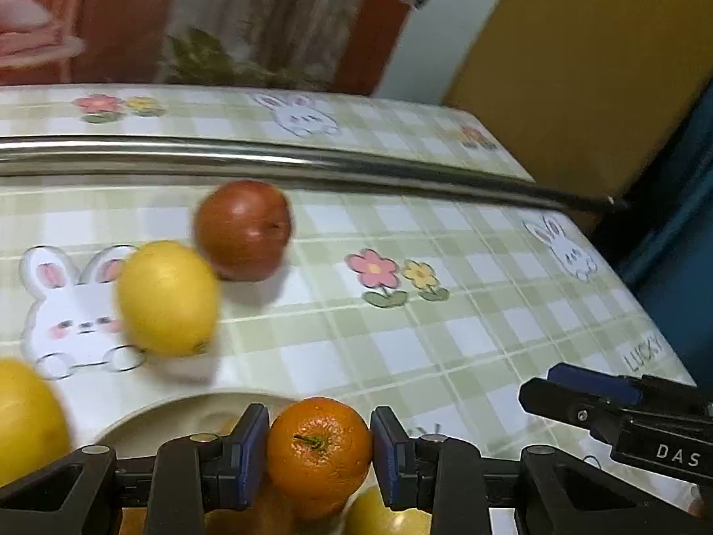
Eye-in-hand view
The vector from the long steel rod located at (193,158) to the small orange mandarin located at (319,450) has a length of 10.4 inches.
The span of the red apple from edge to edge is 2.3 inches.
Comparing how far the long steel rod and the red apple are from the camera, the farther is the long steel rod.
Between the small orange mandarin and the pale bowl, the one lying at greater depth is the pale bowl.
